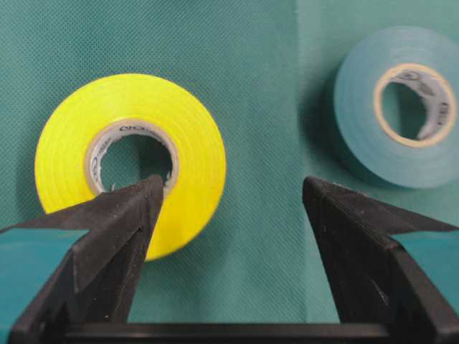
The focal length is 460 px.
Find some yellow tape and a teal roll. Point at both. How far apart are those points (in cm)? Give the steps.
Yellow tape: at (120, 103), depth: about 18.1 cm
Teal roll: at (413, 56), depth: about 19.7 cm
Offset across the image: about 12.5 cm
Depth offset = 19.7 - 18.1 = 1.6 cm
Distance = sqrt(offset across the image^2 + depth offset^2) = sqrt(12.5^2 + 1.6^2) = 12.6 cm
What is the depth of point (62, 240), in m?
0.100
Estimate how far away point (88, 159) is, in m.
0.178
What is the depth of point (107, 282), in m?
0.132
